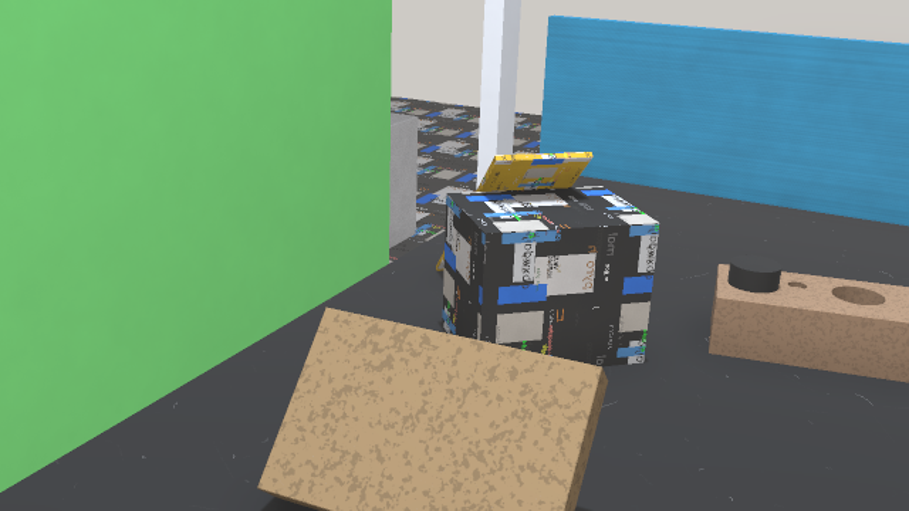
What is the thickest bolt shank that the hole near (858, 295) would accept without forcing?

39 millimetres

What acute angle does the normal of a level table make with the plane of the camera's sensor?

20°

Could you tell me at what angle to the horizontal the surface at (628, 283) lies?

90°

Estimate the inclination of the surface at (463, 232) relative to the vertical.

0°

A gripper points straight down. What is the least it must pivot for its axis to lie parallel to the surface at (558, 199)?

90°

